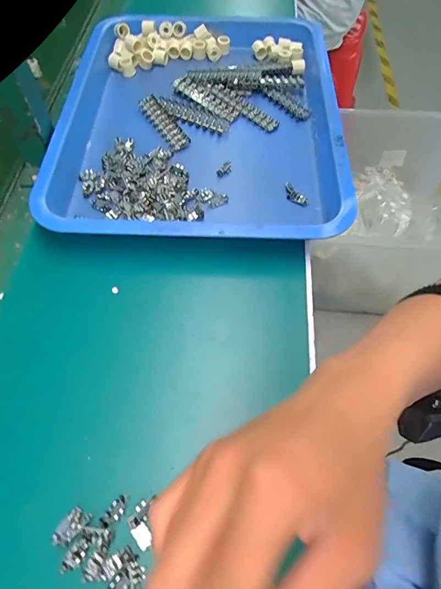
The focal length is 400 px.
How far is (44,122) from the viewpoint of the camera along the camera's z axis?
1.487ft

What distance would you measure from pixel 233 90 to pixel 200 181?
0.180 meters

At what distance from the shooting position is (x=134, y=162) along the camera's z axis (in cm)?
47.5

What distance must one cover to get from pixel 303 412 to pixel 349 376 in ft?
0.153

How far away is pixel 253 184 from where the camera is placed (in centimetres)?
47.0

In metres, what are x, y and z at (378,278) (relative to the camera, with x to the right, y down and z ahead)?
(0.421, -0.042, 1.056)

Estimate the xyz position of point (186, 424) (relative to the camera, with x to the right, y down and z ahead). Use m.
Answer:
(-0.041, 0.154, 0.468)

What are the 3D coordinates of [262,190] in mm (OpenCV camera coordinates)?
(50, -123, 467)

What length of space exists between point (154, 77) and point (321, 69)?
0.794ft

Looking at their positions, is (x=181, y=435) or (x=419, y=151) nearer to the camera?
(x=181, y=435)

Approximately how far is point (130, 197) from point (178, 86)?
0.682ft

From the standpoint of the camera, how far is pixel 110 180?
465 mm

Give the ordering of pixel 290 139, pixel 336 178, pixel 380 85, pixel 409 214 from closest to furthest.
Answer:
pixel 336 178
pixel 290 139
pixel 409 214
pixel 380 85

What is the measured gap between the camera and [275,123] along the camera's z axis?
52.2cm

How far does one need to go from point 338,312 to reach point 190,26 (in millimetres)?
818

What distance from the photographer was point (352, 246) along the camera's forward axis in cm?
92.9

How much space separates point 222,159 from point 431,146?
98.1 cm

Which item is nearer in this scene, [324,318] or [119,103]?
[119,103]

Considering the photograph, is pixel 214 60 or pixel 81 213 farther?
pixel 214 60

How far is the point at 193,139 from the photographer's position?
500 mm

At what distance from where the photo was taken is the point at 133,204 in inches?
17.47

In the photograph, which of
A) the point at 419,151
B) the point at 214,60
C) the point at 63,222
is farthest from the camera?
the point at 419,151

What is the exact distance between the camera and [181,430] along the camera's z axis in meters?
0.465
